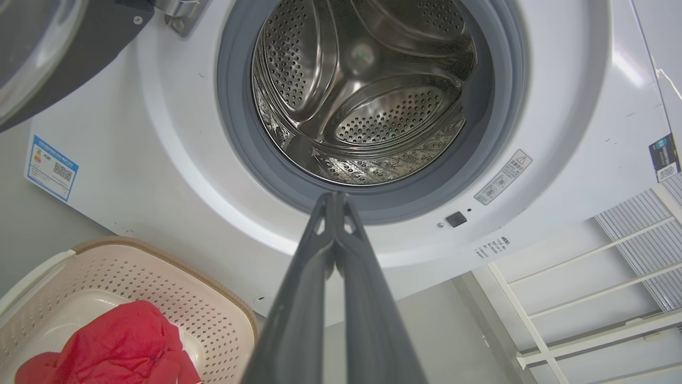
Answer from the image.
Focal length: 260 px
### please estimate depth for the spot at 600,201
Approx. 12 in

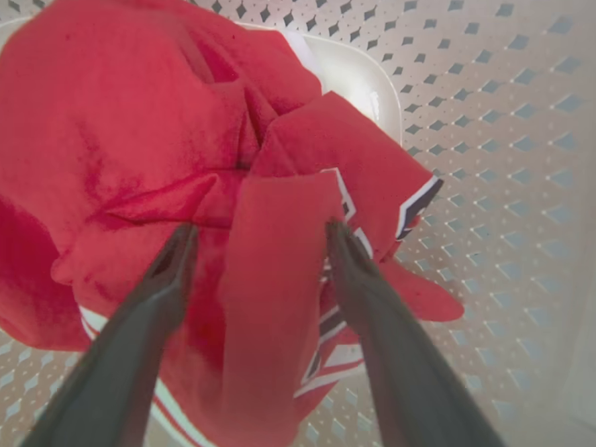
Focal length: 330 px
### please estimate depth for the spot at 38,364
Approx. 6 in

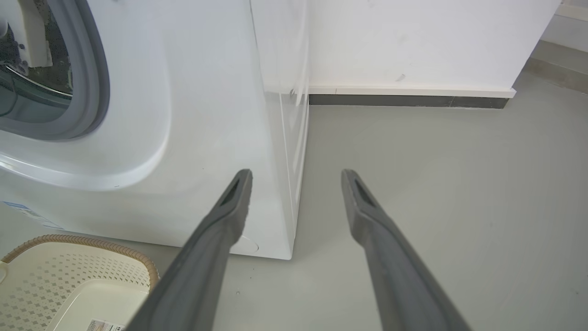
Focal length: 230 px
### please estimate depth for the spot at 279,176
Approx. 10 in

